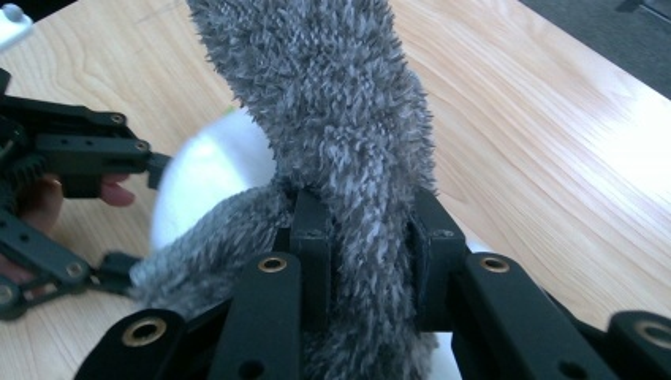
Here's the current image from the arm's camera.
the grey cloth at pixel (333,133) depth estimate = 8.7 cm.
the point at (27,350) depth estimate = 22.6 cm.
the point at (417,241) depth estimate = 7.9 cm.
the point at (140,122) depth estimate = 28.9 cm.
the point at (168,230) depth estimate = 16.1 cm.
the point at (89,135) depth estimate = 18.5 cm.
